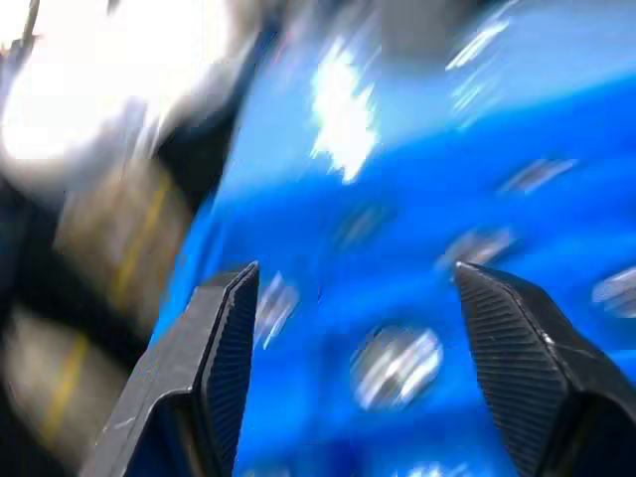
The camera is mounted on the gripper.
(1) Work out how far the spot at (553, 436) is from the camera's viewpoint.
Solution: approx. 6.4 cm
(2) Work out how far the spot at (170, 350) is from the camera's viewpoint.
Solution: approx. 6.7 cm
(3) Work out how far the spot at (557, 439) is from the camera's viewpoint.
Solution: approx. 6.4 cm
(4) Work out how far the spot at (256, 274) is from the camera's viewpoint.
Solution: approx. 9.8 cm
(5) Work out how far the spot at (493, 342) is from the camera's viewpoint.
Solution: approx. 8.3 cm
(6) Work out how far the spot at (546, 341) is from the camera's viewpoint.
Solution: approx. 6.7 cm
